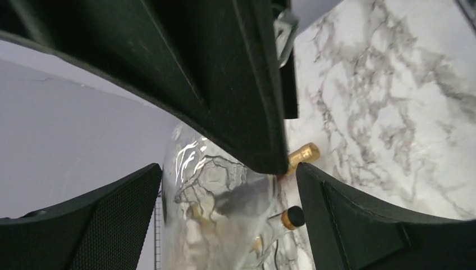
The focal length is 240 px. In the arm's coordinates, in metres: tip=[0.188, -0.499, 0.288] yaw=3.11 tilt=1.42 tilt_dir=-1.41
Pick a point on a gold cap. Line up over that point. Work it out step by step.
Gold cap: at (303, 153)
Where the gripper would land: (394, 212)
Error right in the image ~ -0.085 m
Error up in the image ~ 0.092 m
Image right, in the arm's axes = (cos(yaw), sin(yaw)) = (cos(3.11), sin(3.11)) = (-1.000, 0.032)
Image up, in the arm's axes = (-sin(yaw), cos(yaw)) = (-0.032, -1.000)
Move = error right * image right + error up * image up = -0.085 * (-1.000, 0.032) + 0.092 * (-0.032, -1.000) = (0.082, -0.095) m
Goal = tip + move = (0.188, -0.499) + (0.082, -0.095) = (0.270, -0.594) m
Length of the move = sqrt(0.082**2 + (-0.095)**2) = 0.125 m
Lined up before the move (within 0.02 m)? 0.125 >= 0.02, so no
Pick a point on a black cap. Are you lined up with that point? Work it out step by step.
Black cap: at (292, 216)
Where the gripper would land: (394, 212)
Error right in the image ~ -0.106 m
Error up in the image ~ 0.001 m
Image right, in the arm's axes = (cos(yaw), sin(yaw)) = (cos(3.11), sin(3.11)) = (-1.000, 0.032)
Image up, in the arm's axes = (-sin(yaw), cos(yaw)) = (-0.032, -1.000)
Move = error right * image right + error up * image up = -0.106 * (-1.000, 0.032) + 0.001 * (-0.032, -1.000) = (0.106, -0.004) m
Goal = tip + move = (0.188, -0.499) + (0.106, -0.004) = (0.294, -0.503) m
Length of the move = sqrt(0.106**2 + (-0.004)**2) = 0.106 m
Lined up (within 0.02 m)? 0.106 >= 0.02, so no
